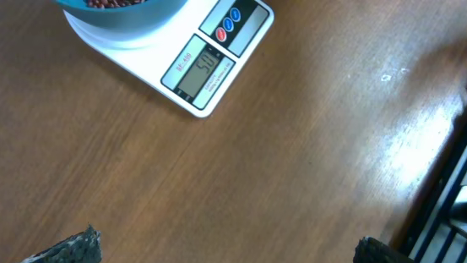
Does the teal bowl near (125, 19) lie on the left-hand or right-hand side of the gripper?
Left!
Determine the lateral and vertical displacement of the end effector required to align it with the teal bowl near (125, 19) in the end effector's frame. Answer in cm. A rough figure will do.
To line the gripper up with the teal bowl near (125, 19) in its own frame, it should move 9 centimeters left and 7 centimeters up.
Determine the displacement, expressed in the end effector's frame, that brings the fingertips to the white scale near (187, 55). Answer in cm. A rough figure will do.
Move the gripper 5 centimeters left, 4 centimeters up and 24 centimeters forward.
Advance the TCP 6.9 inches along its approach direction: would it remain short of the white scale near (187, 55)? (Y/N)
Y
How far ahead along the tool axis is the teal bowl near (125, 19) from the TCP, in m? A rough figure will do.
0.19 meters more.
